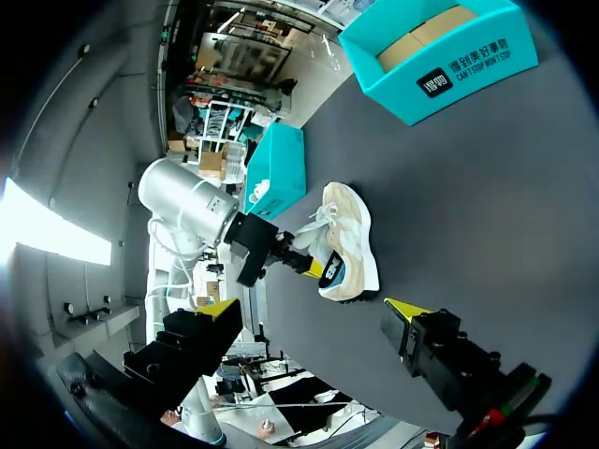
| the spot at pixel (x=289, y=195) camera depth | 68.8 cm |
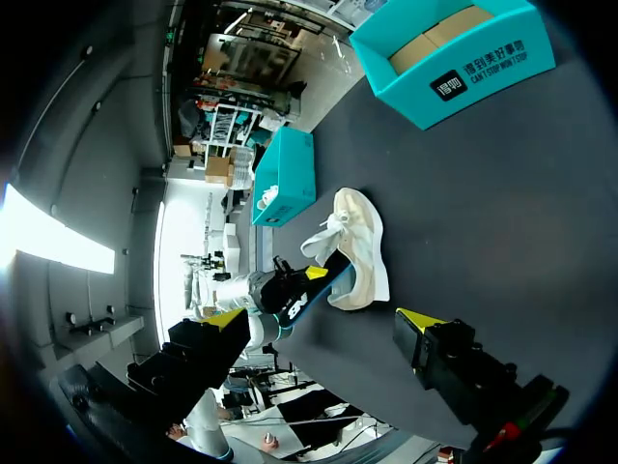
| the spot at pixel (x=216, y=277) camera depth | 370.5 cm |
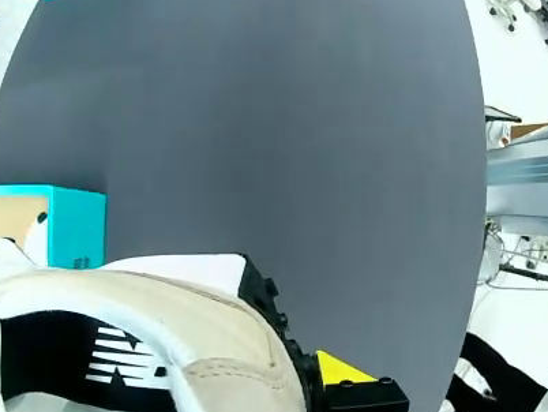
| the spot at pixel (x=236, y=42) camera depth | 40.1 cm |
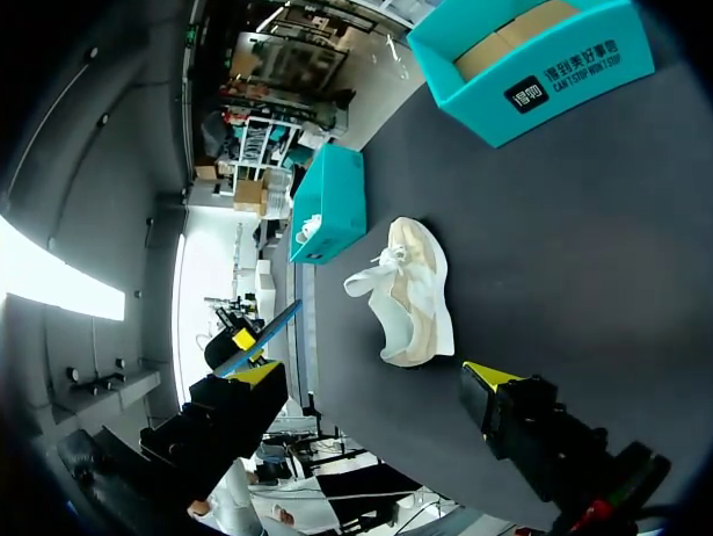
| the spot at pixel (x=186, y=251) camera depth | 412.1 cm |
